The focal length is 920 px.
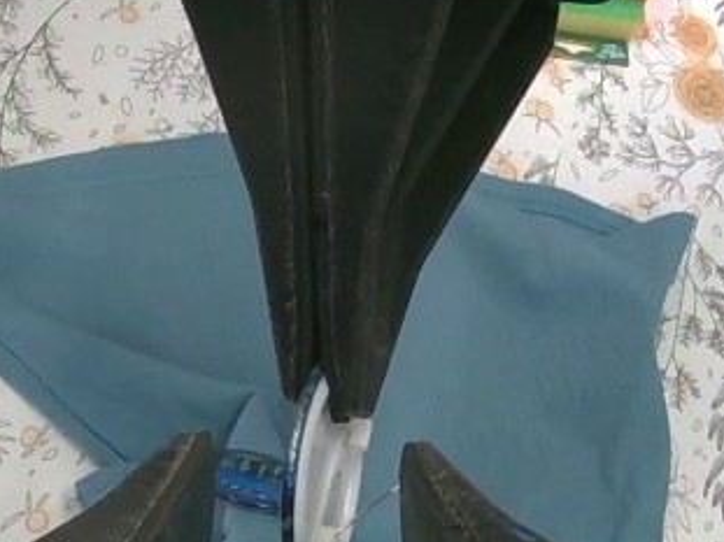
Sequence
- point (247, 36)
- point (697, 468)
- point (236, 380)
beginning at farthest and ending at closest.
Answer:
point (697, 468)
point (236, 380)
point (247, 36)

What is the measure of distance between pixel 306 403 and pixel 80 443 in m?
0.24

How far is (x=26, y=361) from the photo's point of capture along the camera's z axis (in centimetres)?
35.4

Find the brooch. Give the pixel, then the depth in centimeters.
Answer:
(331, 480), 15.2 centimeters

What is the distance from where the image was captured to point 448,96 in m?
0.14

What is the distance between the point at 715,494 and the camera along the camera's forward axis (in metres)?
0.42

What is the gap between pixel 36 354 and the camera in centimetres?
35.4

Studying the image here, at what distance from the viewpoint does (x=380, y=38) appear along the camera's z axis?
11.6 cm

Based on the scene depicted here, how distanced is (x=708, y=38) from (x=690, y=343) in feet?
0.66

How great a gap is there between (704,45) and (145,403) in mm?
387

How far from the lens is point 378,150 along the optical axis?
0.411 ft

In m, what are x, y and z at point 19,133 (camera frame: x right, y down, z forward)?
(-0.154, -0.062, 0.410)

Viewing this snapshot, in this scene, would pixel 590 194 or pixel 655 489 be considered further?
pixel 590 194

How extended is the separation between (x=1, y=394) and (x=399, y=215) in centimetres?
27.0

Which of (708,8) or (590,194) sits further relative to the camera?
(708,8)

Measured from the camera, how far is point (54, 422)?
0.35 metres

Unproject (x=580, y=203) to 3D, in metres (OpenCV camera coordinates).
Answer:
(0.108, -0.033, 0.466)

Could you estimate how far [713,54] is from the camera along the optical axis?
54.5 centimetres
